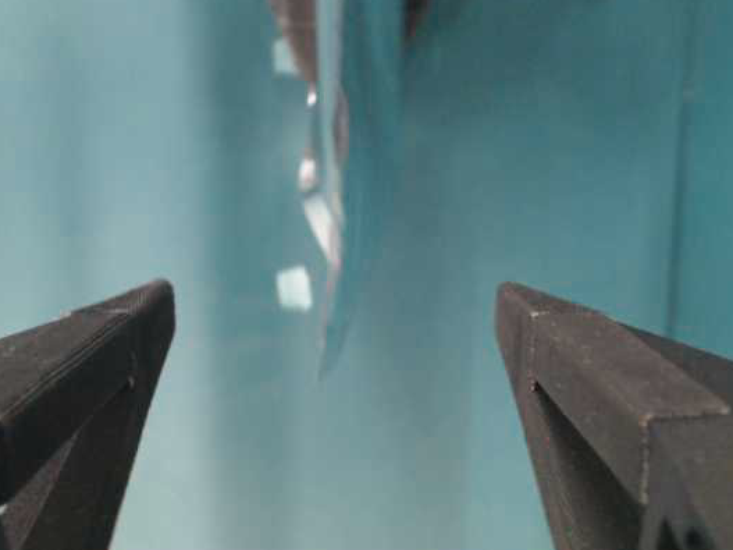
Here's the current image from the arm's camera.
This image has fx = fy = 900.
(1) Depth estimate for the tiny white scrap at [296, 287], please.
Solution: 35.9 cm
